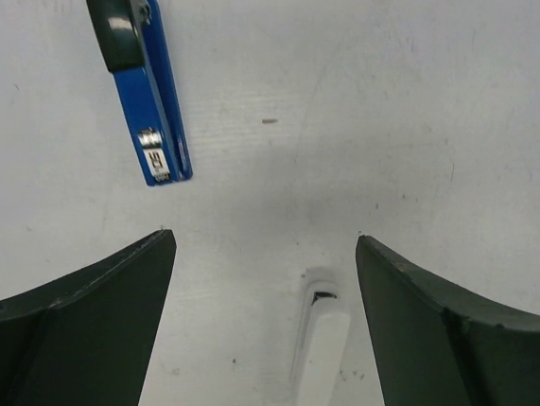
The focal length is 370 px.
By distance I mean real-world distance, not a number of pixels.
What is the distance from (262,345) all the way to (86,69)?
27.0cm

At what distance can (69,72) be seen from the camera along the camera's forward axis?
29.2 centimetres

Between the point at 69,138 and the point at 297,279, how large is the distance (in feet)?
0.72

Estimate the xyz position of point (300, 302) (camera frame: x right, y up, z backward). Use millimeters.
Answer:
(26, -85, -320)

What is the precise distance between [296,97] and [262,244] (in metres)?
0.12

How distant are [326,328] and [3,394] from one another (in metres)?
0.23

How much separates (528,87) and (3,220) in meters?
0.45

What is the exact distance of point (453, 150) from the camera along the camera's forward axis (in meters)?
0.30

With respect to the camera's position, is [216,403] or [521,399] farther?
[216,403]

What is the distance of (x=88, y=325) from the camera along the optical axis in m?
0.09

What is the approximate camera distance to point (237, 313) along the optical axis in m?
0.32

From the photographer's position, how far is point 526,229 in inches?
12.26

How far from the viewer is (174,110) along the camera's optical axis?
29.2 centimetres

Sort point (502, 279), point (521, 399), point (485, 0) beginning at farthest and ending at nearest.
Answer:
point (502, 279) > point (485, 0) > point (521, 399)

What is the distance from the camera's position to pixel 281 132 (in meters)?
0.30

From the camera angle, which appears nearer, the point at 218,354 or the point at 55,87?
the point at 55,87

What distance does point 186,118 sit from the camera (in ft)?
0.98

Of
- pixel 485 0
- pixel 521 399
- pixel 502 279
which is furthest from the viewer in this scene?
pixel 502 279

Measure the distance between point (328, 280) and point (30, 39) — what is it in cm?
30.7

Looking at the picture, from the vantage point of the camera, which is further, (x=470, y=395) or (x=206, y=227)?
(x=206, y=227)

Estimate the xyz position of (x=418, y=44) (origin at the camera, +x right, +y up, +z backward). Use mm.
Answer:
(118, 126, -290)

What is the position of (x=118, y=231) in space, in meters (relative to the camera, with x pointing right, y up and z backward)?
(-0.126, -0.024, -0.311)

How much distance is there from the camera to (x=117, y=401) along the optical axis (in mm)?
102
